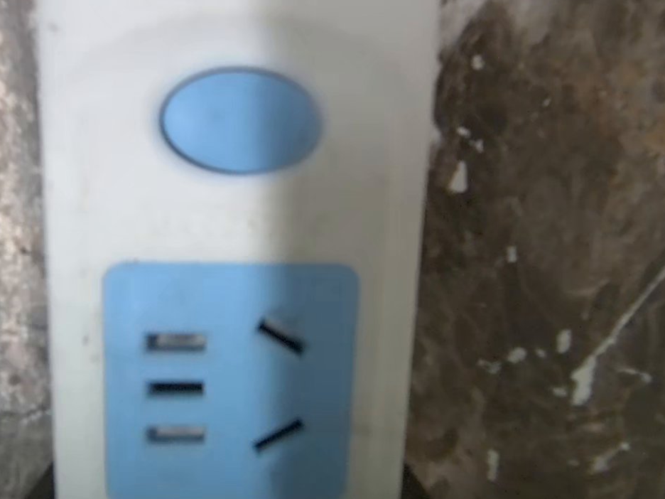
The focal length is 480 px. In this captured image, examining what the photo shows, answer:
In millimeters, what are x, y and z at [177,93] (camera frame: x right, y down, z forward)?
(-19, -18, 54)

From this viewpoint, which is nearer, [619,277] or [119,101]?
[119,101]

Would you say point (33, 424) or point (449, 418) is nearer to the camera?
point (33, 424)

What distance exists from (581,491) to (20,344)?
0.13 m

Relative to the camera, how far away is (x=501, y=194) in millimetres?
105

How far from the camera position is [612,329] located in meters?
0.12

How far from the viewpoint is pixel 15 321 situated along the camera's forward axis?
8.2 centimetres

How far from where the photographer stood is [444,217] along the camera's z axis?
0.10m

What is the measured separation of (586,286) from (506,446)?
0.04 metres

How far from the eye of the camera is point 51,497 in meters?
0.07

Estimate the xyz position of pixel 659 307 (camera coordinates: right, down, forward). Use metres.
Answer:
(0.067, 0.011, 0.122)

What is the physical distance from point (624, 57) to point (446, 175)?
4.1 cm

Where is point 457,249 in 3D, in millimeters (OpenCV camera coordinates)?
(24, -1, 105)

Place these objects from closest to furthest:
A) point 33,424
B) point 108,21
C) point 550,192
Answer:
point 108,21, point 33,424, point 550,192

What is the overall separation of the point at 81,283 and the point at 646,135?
0.11 m

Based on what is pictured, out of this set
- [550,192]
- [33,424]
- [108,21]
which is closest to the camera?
[108,21]

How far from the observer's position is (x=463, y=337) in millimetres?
110

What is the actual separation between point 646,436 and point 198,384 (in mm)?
111

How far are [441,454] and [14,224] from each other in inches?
3.92

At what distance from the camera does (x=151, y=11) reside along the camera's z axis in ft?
0.17

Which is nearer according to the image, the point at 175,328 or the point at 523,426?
the point at 175,328

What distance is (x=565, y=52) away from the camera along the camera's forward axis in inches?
3.98

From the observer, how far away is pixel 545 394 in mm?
120
